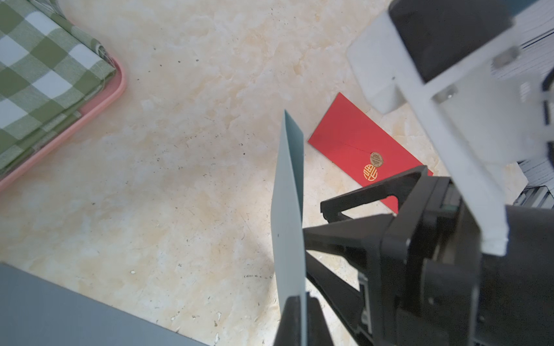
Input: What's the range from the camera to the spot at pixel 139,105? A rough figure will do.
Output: Seen from the camera, the spot at pixel 139,105 lies at a depth of 11 inches.
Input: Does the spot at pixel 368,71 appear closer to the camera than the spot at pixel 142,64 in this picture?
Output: yep
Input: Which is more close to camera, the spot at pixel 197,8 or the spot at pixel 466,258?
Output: Comparing how far the spot at pixel 197,8 and the spot at pixel 466,258 are from the camera, the nearer is the spot at pixel 466,258.
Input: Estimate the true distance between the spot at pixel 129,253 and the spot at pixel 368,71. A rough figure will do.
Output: The actual distance between the spot at pixel 129,253 and the spot at pixel 368,71 is close to 11 inches.
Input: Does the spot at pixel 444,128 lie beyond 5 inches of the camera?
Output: nope
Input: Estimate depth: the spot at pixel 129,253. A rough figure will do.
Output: The picture puts the spot at pixel 129,253 at a depth of 10 inches.
